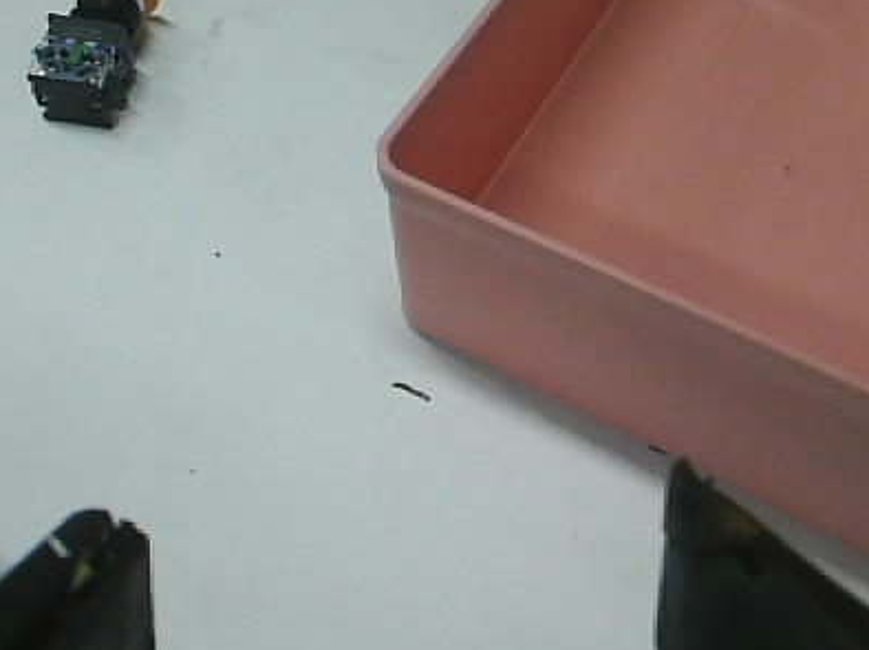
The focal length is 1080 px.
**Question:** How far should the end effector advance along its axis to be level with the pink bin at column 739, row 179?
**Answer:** 14.2 inches

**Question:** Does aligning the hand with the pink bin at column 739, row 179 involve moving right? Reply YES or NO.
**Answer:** YES

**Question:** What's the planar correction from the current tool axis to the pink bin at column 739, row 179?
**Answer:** right: 5.9 inches, down: 2.0 inches

